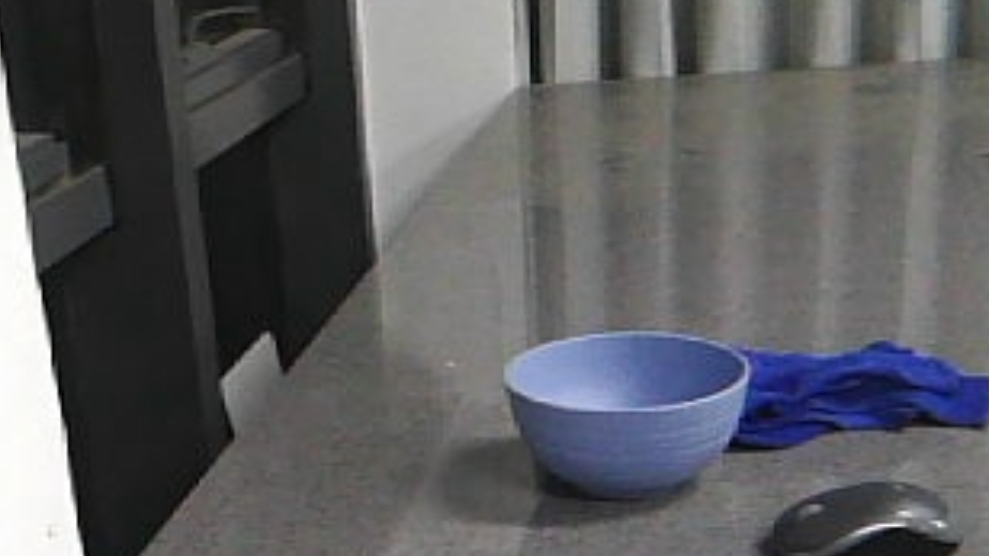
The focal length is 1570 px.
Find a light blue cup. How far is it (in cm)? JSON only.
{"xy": [624, 412], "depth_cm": 89.3}
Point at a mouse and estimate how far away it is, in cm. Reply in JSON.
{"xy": [887, 525], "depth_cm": 82.5}
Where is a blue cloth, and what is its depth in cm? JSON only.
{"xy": [881, 384], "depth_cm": 102.1}
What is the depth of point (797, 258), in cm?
141.5
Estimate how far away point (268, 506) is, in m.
0.99
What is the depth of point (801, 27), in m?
2.39
